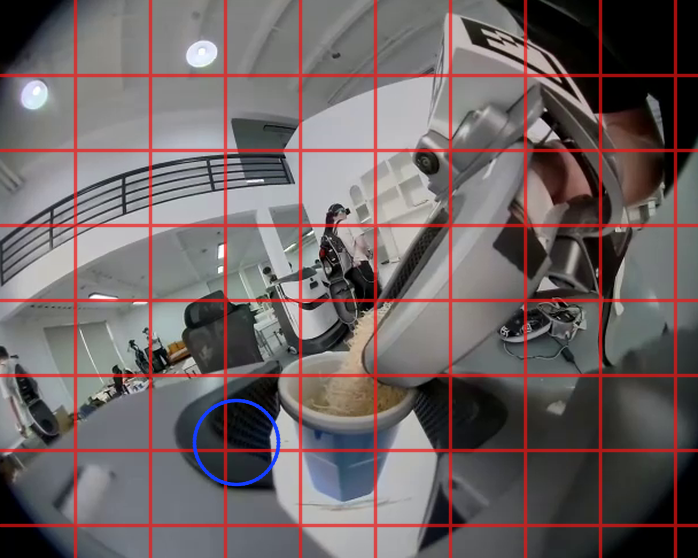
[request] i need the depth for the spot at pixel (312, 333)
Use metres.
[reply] 2.07
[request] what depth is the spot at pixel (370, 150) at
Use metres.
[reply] 2.01
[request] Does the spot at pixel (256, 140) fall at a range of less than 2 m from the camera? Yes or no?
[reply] No.
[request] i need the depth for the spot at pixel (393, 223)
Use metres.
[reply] 2.18
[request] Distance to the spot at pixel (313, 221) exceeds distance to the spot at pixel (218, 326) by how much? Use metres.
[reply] 2.28
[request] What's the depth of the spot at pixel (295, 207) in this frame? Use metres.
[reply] 3.34
